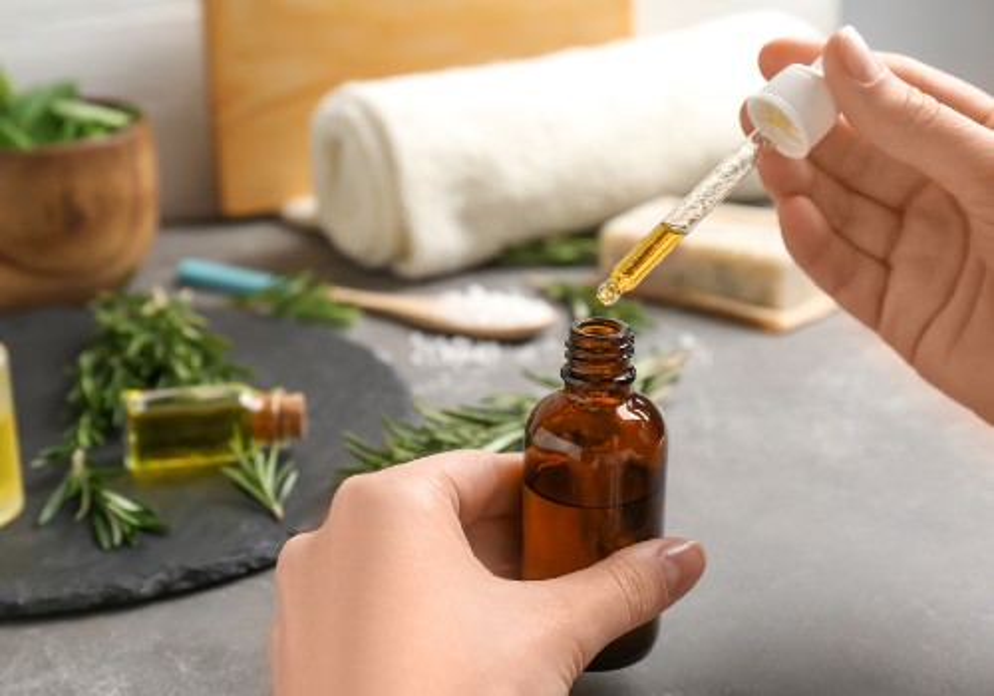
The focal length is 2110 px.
Check: pixel (x=577, y=420) nearer than 900 mm to camera? Return a boolean.
Answer:
true
Checking: how far is the glass pipette located at (x=776, y=128) from the bar of soap located at (x=722, y=265)? Measure in millimetres.
Answer:
215
Give the depth of the amber glass bottle located at (x=595, y=470) relative to the camera. Measure in millimetres.
Answer:
494
please estimate depth for the bar of soap
Measure in millimetres.
Answer:
738
Judging by depth only, is the bottle cap located at (x=794, y=110) nearer to the viewer than the rosemary sprig located at (x=486, y=418)? Return a boolean.
Answer:
true
The glass pipette is how far from the camera? Measure in millimetres.
Answer:
524
Can you tell how far pixel (x=327, y=168) is from the camera? Measure in millimetres.
Answer:
795
